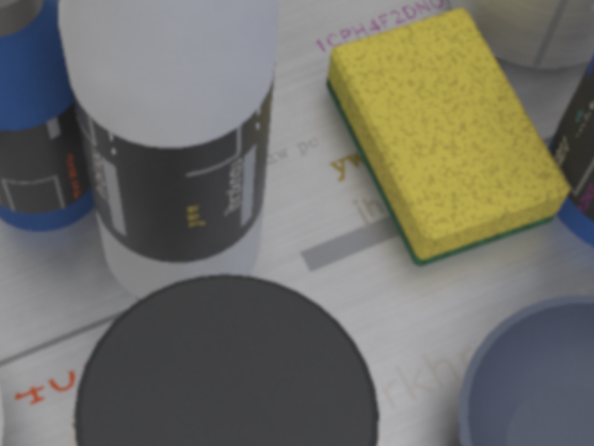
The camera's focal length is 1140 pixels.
Depth comparison of the spot at pixel (138,209) and the spot at pixel (468,280): the farther is the spot at pixel (468,280).
In this image, the depth of the spot at pixel (33,179) is roughly 39.2 centimetres.
Judging by eye, the sponge seen at (443,136) is 42.9 centimetres from the camera.
From where the picture was taken, the spot at pixel (384,61) is about 44.3 centimetres away.
The camera's distance to the spot at pixel (509,405) comes out to 40.2 centimetres.
